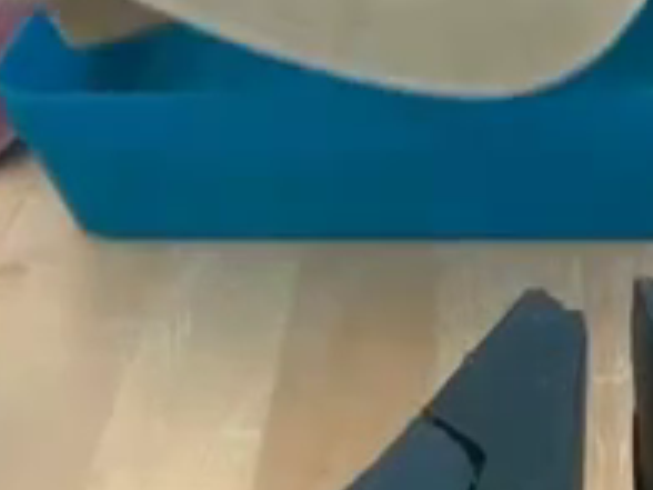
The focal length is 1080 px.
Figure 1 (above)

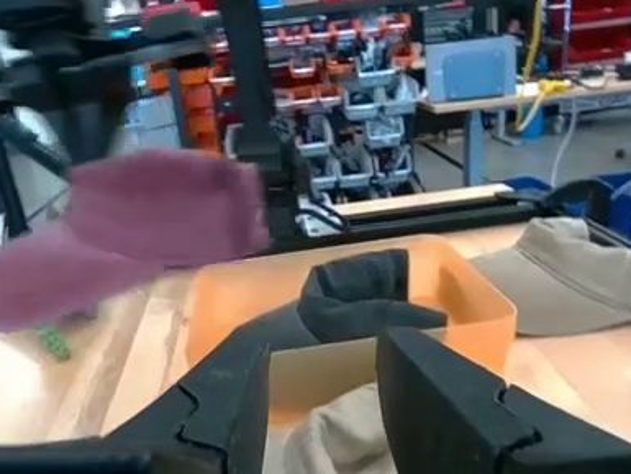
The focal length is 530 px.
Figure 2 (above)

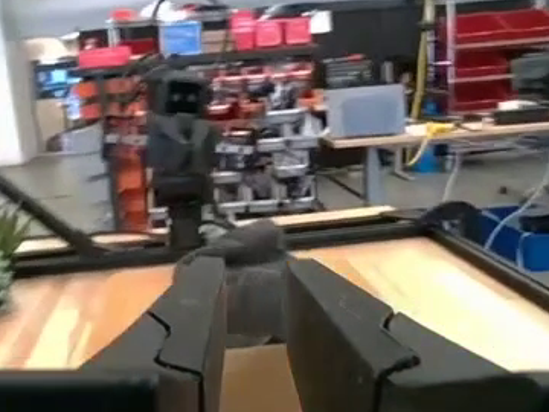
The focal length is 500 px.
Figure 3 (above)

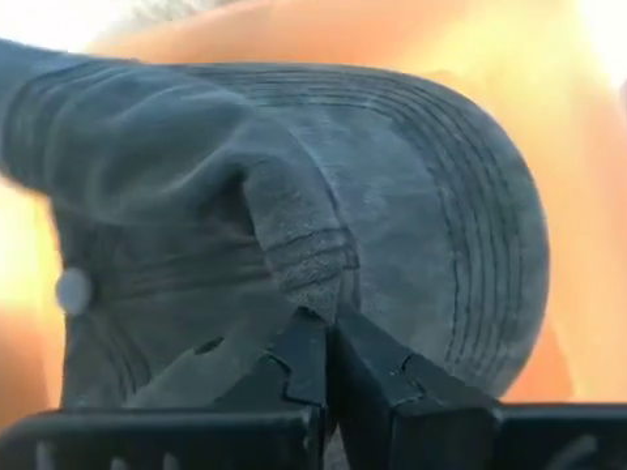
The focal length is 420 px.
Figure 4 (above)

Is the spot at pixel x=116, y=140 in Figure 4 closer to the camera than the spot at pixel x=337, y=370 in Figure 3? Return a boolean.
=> False
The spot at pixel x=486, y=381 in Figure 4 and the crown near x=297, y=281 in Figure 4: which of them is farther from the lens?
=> The spot at pixel x=486, y=381 in Figure 4
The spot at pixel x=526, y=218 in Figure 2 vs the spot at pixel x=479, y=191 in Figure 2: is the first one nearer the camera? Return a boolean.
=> True
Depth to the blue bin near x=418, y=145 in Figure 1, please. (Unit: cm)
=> 33.2 cm
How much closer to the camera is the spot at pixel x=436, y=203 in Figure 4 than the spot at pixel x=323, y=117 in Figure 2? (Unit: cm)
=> 227.5 cm
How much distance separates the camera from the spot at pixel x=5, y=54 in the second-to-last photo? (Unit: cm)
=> 458.2 cm
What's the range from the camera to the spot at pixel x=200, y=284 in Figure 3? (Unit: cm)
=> 8.7 cm
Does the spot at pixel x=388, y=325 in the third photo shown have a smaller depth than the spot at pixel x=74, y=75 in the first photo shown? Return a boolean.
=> True
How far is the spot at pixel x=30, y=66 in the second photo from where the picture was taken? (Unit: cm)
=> 31.1 cm
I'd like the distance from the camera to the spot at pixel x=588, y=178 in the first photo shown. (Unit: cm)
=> 33.2 cm
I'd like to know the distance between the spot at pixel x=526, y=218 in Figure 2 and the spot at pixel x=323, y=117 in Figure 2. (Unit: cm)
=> 174.5 cm
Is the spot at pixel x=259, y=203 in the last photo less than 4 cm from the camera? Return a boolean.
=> False
